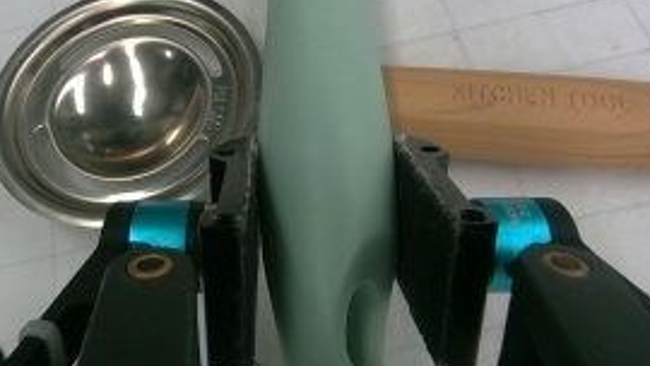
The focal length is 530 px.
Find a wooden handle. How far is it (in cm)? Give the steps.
Location: (578, 119)
Edges: (579, 164), (585, 77)
Size in the image = √((585 - 579)² + (164 - 77)²) = 87 px
True size ≈ 2.0 cm
Distance from the camera = focal length × true size / size in the image = 530 × 2.0 / 87 = 12.2 cm
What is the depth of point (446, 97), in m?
0.118
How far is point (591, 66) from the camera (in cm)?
13.8
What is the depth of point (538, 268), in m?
0.065
